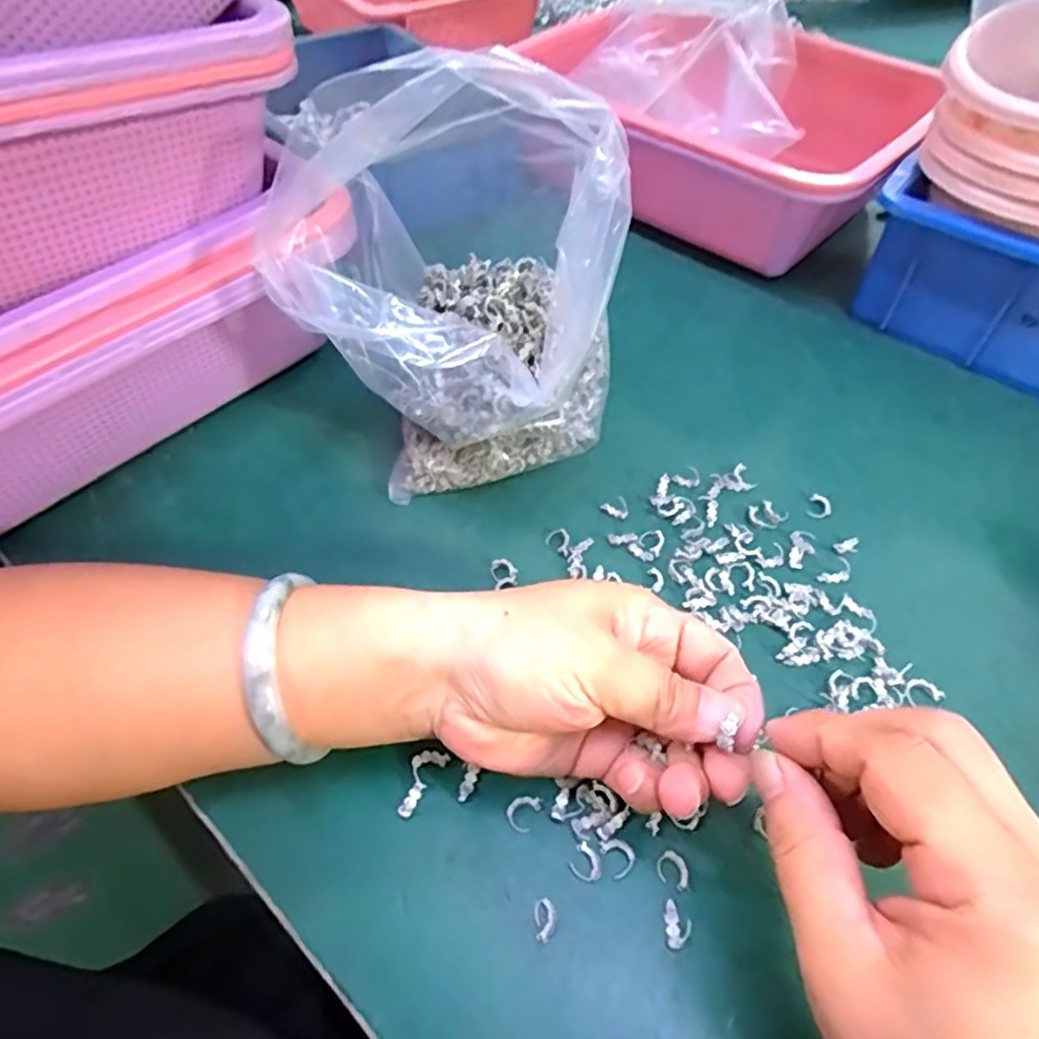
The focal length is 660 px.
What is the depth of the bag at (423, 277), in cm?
31.5
